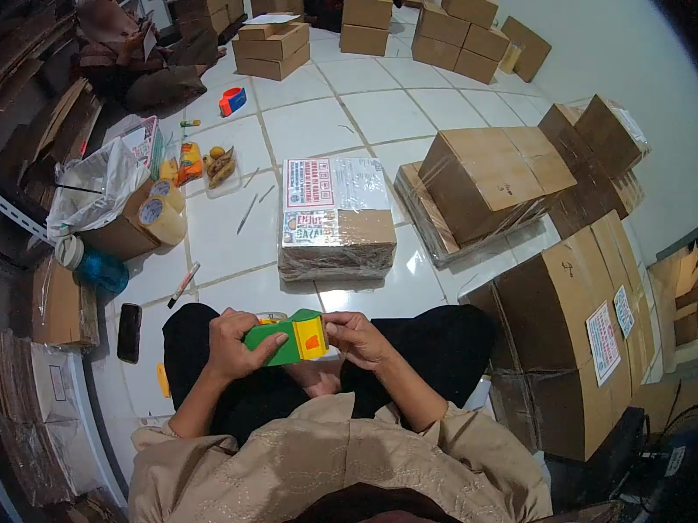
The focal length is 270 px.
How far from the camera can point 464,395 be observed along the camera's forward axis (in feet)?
1.59

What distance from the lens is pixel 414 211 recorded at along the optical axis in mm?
707

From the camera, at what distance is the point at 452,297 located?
2.222 feet

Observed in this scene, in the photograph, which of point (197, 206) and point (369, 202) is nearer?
point (369, 202)

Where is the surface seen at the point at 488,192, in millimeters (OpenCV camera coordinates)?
(292, -141, 493)

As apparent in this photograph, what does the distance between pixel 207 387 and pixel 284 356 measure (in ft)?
0.39

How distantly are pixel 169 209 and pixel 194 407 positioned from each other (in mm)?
508

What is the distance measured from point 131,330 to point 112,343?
3.99 inches

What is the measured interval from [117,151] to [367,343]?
2.298ft

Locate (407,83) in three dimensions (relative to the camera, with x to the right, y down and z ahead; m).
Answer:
(0.285, -0.820, 1.024)

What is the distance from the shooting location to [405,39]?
1.26 m

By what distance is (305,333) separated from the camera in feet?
1.09

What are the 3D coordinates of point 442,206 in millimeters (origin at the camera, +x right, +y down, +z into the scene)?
(233, -135, 626)

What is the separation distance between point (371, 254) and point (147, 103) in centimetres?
116.9

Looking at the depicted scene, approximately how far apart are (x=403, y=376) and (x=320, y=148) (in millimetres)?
1369

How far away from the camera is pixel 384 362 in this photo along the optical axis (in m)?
0.37

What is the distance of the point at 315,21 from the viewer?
46.35 inches

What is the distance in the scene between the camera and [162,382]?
51.3 cm

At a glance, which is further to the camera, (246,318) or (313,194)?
(313,194)

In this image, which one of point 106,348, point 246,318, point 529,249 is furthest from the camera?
point 529,249

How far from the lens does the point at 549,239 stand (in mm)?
783

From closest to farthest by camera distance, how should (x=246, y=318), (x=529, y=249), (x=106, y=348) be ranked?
(x=246, y=318), (x=106, y=348), (x=529, y=249)

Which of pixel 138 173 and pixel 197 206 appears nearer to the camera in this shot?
pixel 138 173
